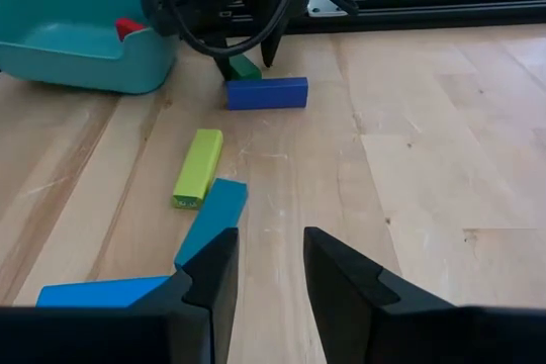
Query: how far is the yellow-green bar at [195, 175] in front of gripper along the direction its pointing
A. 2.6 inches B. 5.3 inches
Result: B.
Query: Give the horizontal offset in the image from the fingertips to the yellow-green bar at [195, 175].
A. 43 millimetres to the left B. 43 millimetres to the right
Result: A.
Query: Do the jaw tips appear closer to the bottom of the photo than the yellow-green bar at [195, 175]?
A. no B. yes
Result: B.
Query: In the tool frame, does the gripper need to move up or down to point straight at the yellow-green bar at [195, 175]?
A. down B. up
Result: A.
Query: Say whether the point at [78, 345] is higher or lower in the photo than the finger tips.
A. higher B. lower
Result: B.
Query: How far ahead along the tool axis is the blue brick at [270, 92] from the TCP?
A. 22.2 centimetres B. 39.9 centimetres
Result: A.
